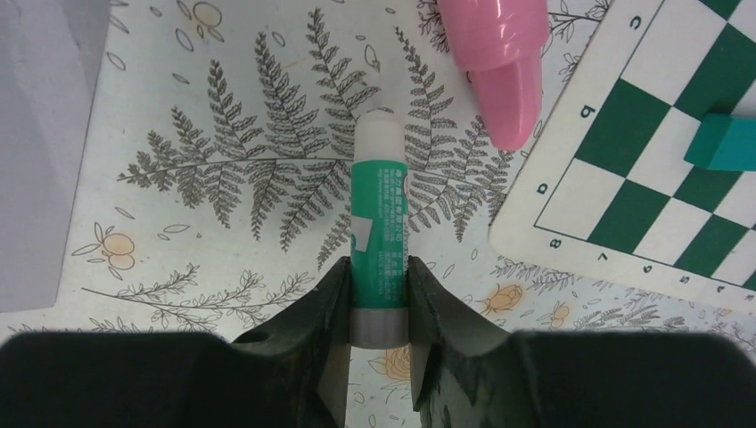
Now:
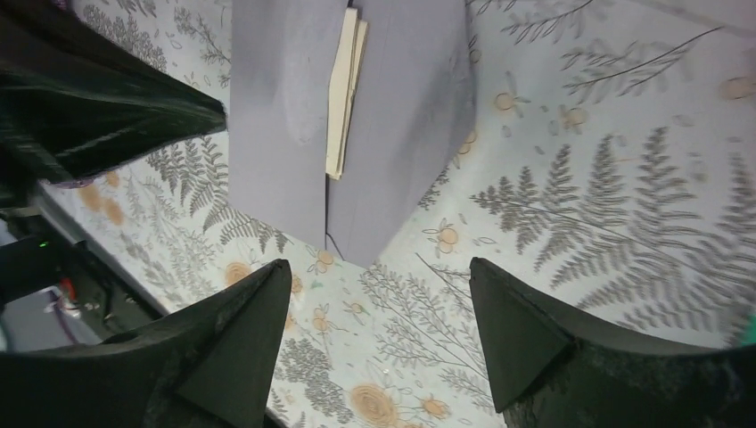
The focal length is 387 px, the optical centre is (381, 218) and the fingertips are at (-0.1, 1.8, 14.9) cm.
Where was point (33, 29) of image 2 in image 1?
out of view
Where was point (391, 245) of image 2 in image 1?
[29, 299]
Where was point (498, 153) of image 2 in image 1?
[124, 99]
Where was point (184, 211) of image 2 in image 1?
out of view
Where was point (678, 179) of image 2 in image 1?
[357, 73]
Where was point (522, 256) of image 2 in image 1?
[232, 228]
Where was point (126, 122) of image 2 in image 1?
out of view
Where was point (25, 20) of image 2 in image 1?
out of view
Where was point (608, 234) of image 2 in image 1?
[315, 163]
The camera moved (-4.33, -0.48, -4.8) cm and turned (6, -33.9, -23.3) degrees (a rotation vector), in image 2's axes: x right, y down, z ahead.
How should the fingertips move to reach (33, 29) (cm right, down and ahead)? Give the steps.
Match in image 1: out of view, so can't triangulate
Depth: about 14.1 cm
Right of the camera = (x - centre x) * depth / focal length = (33 - 381) * 14.1 / 387 = -12.7 cm
Down from the camera = (y - centre y) * depth / focal length = (29 - 218) * 14.1 / 387 = -6.9 cm
Offset = (right, down, depth) - fingertips = (-12.7, -6.9, 14.1) - (-0.1, 1.8, 14.9) = (-12.6, -8.7, -0.8) cm
Would closing now pinch that exact spot? no
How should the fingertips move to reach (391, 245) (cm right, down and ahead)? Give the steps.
Match in image 1: (29, 299)
Lens distortion: small
With the camera's turn undone = (29, 299) rotated by (-6, 33.9, 23.3) degrees = (309, 244)
Parallax in x = 309 - 391 = -82 px
Pixels from centre = 309 - 381 = -72 px
Depth = (focal length * move right - pixels from centre * move ahead) / parallax = (387 * (-4.33) - (-72) * (-4.8)) / (-82) = (-1675.71 - 345.6) / (-82) = -2021.31 / (-82) = 24.7 cm
Right of the camera = (x - centre x) * depth / focal length = (391 - 381) * 24.7 / 387 = 0.6 cm
Down from the camera = (y - centre y) * depth / focal length = (245 - 218) * 24.7 / 387 = 1.7 cm
Offset = (right, down, depth) - fingertips = (0.6, 1.7, 24.7) - (-0.1, 1.8, 14.9) = (0.7, -0.1, 9.8) cm
Would closing now pinch that exact spot? no
